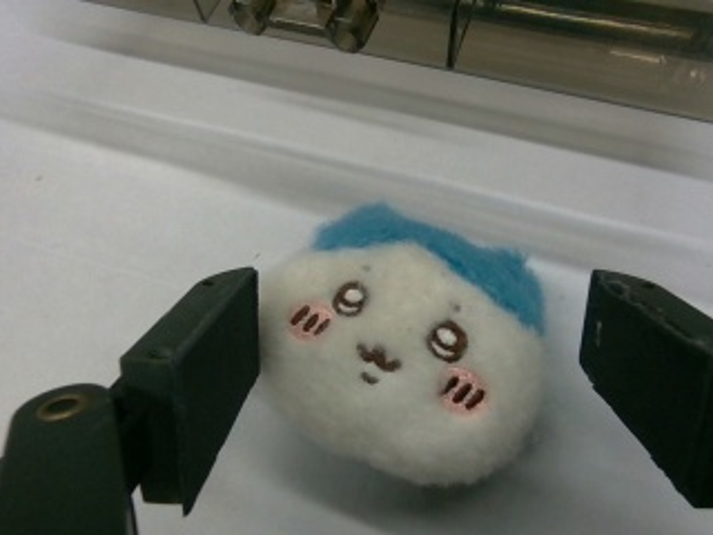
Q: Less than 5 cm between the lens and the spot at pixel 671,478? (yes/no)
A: No
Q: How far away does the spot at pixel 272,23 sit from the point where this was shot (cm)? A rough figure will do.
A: The depth is 12 cm.
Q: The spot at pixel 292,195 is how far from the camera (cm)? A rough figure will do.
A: 15 cm, roughly.
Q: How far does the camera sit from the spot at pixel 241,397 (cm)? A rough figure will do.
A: Roughly 8 cm from the viewpoint.
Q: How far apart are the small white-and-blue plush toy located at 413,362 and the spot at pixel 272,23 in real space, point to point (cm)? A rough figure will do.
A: About 9 cm apart.
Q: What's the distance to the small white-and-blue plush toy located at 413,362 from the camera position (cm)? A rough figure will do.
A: Maybe 9 cm.
